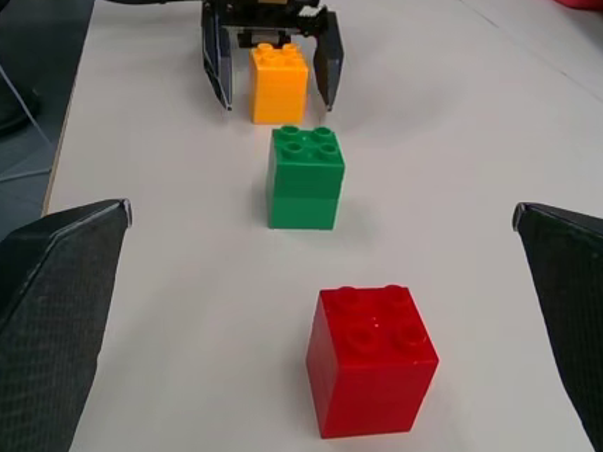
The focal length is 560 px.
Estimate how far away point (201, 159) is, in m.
0.30
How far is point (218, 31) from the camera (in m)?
0.34
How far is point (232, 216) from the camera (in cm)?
26.9
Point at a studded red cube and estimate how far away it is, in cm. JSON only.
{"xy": [370, 358], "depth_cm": 16.1}
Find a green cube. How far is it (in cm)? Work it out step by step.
Pixel: (307, 166)
Edge pixels: (304, 227), (307, 130)
Size in the image = √((307 - 304)² + (227 - 130)²) = 97 px
Actual size ≈ 4.6 cm
Depth = focal length · actual size / size in the image = 560 · 4.6 / 97 = 26.6 cm
